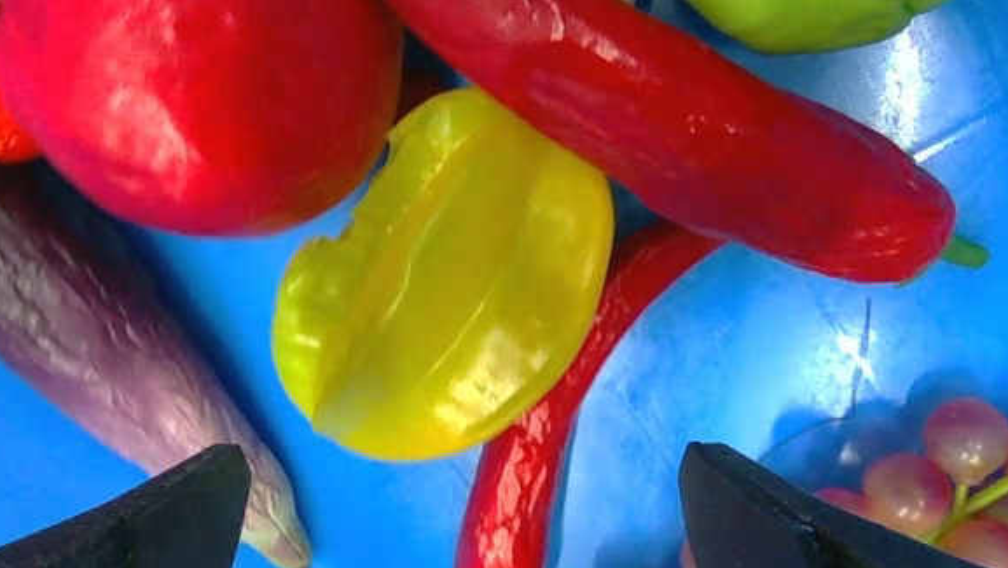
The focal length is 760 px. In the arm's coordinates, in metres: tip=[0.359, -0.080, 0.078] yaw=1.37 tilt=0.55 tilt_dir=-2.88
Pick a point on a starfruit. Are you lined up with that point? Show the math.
Starfruit: pixel (435, 308)
Going straight down, the gripper lands at: (484, 428)
Error right in the picture ~ -0.011 m
Error up in the picture ~ 0.025 m
Picture right, in the arm's axes = (cos(yaw), sin(yaw)) = (cos(1.37), sin(1.37)) = (0.199, 0.980)
Picture up, in the arm's axes = (-sin(yaw), cos(yaw)) = (-0.980, 0.199)
Move = error right * picture right + error up * picture up = -0.011 * (0.199, 0.980) + 0.025 * (-0.980, 0.199) = (-0.027, -0.006) m
Goal = tip + move = (0.359, -0.080) + (-0.027, -0.006) = (0.332, -0.086) m
Distance to move = sqrt((-0.027)**2 + (-0.006)**2) = 0.028 m
Lined up (within 0.02 m)? 0.028 >= 0.02, so no
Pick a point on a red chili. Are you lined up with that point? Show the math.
Red chili: pixel (743, 161)
Going straight down, the gripper lands at: (484, 428)
Error right in the picture ~ 0.046 m
Error up in the picture ~ 0.057 m
Picture right, in the arm's axes = (cos(yaw), sin(yaw)) = (cos(1.37), sin(1.37)) = (0.199, 0.980)
Picture up, in the arm's axes = (-sin(yaw), cos(yaw)) = (-0.980, 0.199)
Move = error right * picture right + error up * picture up = 0.046 * (0.199, 0.980) + 0.057 * (-0.980, 0.199) = (-0.047, 0.056) m
Goal = tip + move = (0.359, -0.080) + (-0.047, 0.056) = (0.312, -0.024) m
Distance to move = sqrt((-0.047)**2 + 0.056**2) = 0.073 m
Lined up (within 0.02 m)? 0.073 >= 0.02, so no
